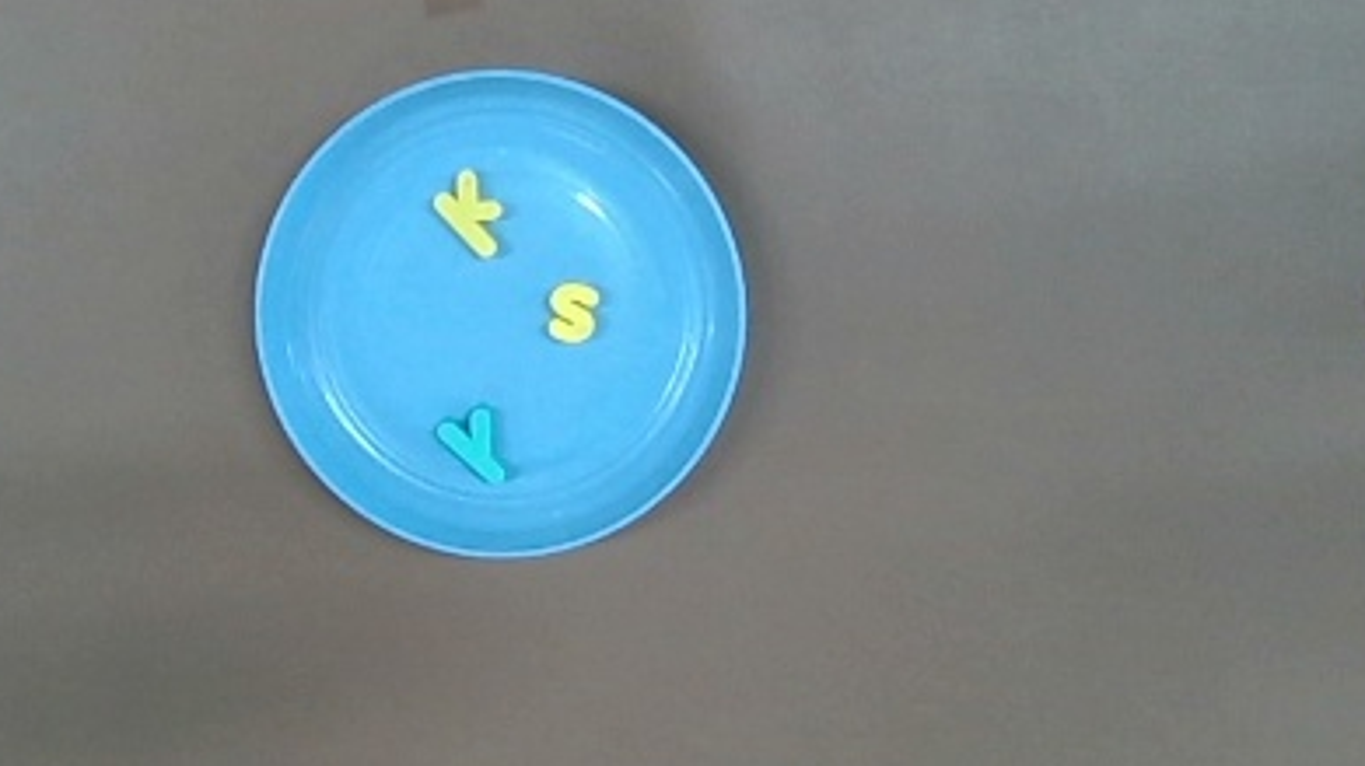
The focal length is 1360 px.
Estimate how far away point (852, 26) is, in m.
0.554
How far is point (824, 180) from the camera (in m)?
0.560
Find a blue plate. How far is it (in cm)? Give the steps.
Pixel: (502, 295)
Edges: (257, 313), (743, 313)
Size in pixels = 743 - 257 = 486 px
Real size ≈ 19.6 cm
Depth = focal length × real size / size in pixels = 1360 × 19.6 / 486 = 54.8 cm
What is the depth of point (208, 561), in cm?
58.3
